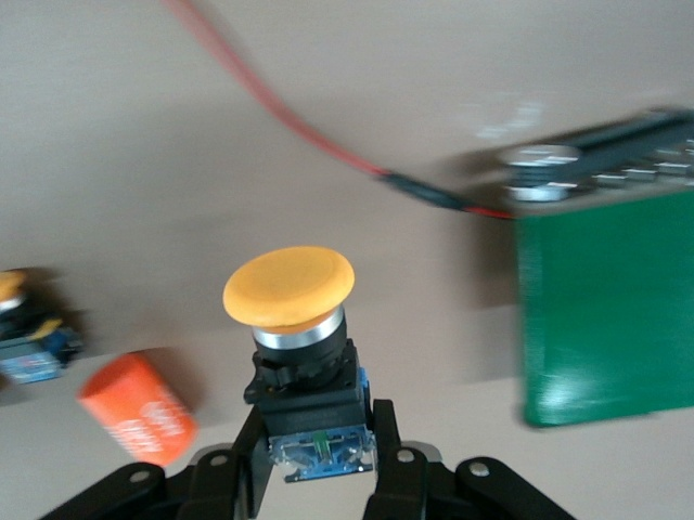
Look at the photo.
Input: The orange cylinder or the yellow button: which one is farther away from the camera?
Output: the orange cylinder
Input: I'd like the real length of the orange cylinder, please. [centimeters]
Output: 9.0 cm
